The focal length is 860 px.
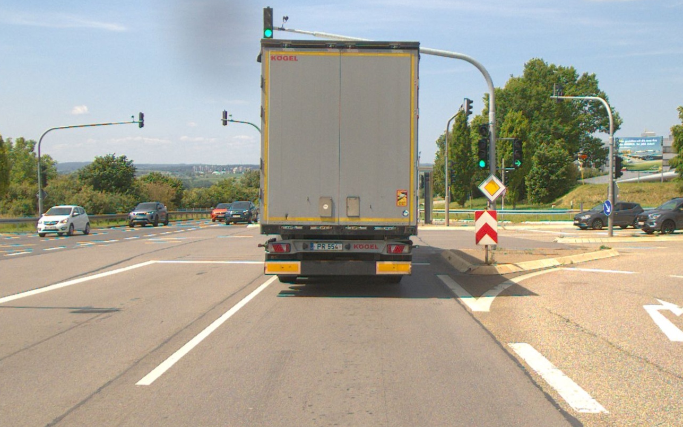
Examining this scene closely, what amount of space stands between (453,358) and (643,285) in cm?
931

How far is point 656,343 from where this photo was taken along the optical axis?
31.5 feet

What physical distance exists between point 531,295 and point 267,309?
15.4 ft

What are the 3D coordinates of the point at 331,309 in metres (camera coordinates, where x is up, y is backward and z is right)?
(-1.33, -12.47, -0.15)

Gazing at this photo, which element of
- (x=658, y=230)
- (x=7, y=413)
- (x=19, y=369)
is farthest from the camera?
(x=658, y=230)

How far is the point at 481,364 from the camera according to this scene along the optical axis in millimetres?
8138

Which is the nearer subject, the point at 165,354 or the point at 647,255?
the point at 165,354

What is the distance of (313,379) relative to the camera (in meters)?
7.50

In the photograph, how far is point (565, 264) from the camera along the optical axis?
21471 millimetres

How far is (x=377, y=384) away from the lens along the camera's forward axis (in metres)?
7.22

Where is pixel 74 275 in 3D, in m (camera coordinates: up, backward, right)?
(-1.19, -17.57, -5.40)

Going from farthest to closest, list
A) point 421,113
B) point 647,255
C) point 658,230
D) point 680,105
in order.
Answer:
1. point 680,105
2. point 658,230
3. point 647,255
4. point 421,113

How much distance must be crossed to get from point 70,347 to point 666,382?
590 cm

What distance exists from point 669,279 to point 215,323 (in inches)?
444

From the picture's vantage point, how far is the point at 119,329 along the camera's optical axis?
1019 centimetres

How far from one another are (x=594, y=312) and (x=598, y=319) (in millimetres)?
771

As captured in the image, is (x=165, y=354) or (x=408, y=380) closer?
(x=408, y=380)

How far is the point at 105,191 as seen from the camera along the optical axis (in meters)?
74.4

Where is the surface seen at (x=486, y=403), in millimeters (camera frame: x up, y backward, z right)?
(-1399, -6600, 1118)

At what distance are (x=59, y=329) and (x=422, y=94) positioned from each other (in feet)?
20.9

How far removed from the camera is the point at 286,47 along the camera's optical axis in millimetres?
13385

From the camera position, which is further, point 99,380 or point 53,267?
point 53,267

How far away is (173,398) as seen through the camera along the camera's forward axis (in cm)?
679
